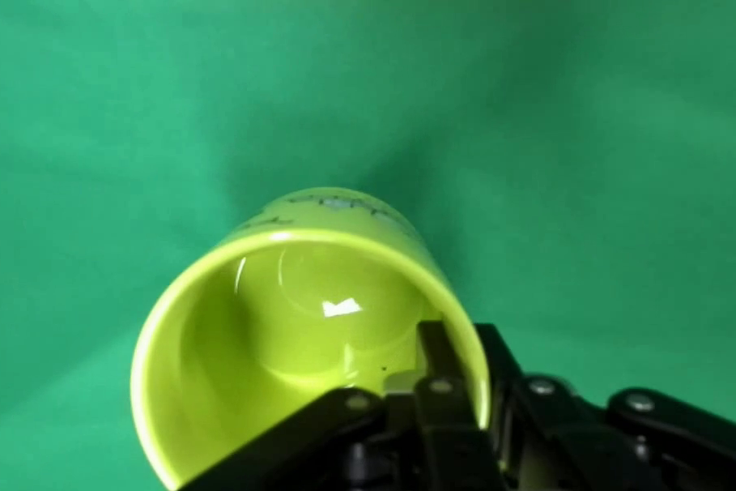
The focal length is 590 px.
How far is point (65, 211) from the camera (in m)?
0.267
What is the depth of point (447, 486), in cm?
8.9
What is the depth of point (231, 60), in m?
0.242
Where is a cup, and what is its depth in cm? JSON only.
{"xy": [283, 321], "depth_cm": 22.7}
